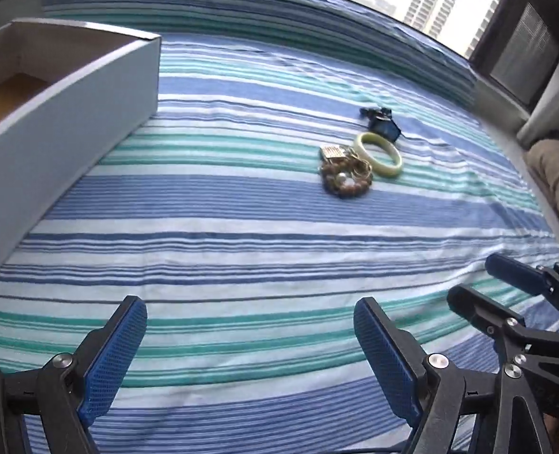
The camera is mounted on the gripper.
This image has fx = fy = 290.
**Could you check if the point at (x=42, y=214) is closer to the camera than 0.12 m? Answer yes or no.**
no

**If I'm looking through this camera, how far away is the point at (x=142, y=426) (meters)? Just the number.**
0.141

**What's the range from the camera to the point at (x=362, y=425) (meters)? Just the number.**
0.183

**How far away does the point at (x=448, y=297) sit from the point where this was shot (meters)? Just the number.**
0.151

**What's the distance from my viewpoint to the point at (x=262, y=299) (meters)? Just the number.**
0.223

